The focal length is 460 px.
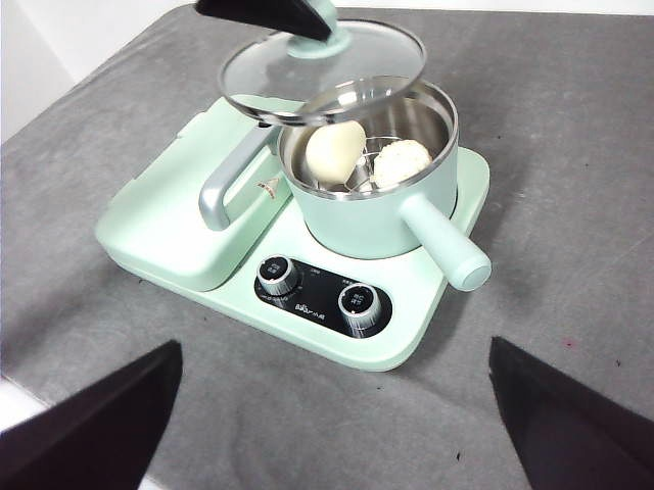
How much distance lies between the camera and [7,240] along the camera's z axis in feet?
2.10

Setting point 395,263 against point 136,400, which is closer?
point 136,400

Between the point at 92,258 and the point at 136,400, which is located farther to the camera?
the point at 92,258

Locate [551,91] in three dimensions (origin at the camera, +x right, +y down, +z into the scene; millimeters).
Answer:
(274, -193, 587)

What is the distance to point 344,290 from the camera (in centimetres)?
37.9

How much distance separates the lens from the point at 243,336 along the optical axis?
46.1cm

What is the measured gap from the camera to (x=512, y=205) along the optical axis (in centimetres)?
48.9

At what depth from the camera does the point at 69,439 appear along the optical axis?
79 mm

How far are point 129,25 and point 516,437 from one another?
1350 millimetres

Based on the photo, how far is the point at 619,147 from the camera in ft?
1.66

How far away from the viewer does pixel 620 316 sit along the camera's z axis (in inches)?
15.41

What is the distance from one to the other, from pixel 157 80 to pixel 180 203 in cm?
48.0

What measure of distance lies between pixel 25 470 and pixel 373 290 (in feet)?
1.03

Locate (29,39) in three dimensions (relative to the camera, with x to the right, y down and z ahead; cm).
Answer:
(-91.4, -61.1, 137.2)

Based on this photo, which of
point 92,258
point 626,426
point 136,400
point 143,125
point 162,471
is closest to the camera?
point 626,426

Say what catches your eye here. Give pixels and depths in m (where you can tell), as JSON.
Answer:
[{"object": "glass lid", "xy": [322, 60]}, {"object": "small steamer", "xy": [370, 199], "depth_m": 0.356}]

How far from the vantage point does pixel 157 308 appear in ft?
1.66

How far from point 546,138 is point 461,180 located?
0.16 m
